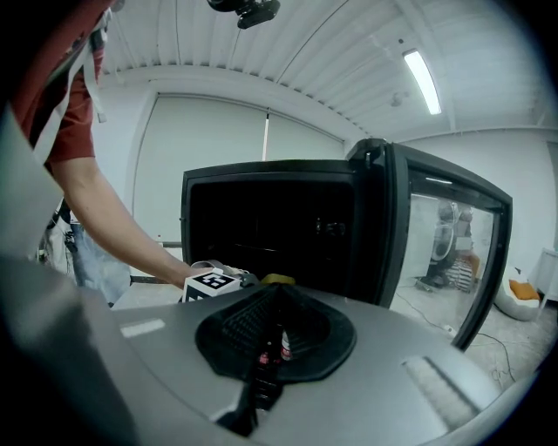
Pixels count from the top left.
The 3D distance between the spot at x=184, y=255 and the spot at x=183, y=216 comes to 9.1 centimetres.
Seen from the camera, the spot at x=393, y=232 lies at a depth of 10.0 centimetres.
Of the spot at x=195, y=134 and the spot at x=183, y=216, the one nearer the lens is the spot at x=183, y=216.
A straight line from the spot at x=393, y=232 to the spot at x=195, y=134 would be 212.5 centimetres long.
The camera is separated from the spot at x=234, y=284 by 17.8 centimetres.
